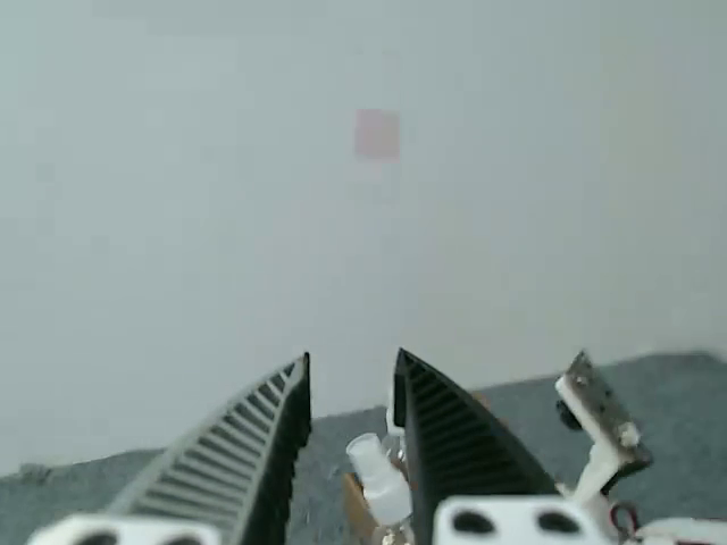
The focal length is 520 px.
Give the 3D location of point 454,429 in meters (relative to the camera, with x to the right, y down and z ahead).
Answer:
(0.018, 0.029, 0.093)

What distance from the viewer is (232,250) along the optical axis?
59.5 centimetres

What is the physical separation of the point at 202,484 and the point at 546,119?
2.135ft

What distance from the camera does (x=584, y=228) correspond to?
2.305 ft

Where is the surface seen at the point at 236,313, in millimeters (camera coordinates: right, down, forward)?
(-140, 55, 621)

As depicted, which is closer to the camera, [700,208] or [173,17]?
[173,17]

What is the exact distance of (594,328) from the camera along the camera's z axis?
0.767 metres

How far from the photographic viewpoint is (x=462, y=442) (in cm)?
9.0

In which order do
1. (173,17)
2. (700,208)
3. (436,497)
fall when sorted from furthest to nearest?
(700,208)
(173,17)
(436,497)

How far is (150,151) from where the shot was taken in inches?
21.36

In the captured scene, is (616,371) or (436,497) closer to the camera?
(436,497)

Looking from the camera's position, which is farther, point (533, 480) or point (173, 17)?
point (173, 17)

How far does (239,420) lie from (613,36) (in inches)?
27.17

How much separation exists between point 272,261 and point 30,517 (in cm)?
35.8

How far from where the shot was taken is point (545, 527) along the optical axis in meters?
0.072

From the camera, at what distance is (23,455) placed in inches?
23.75

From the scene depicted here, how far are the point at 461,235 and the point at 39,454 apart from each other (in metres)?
0.574

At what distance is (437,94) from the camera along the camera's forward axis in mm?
601

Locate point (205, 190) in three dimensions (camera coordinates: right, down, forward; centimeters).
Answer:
(-16.3, -8.6, 56.8)

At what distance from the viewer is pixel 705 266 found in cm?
77.5

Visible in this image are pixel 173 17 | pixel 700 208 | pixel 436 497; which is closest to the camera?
pixel 436 497

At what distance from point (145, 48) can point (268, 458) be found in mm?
529

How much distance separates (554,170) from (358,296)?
0.979 feet
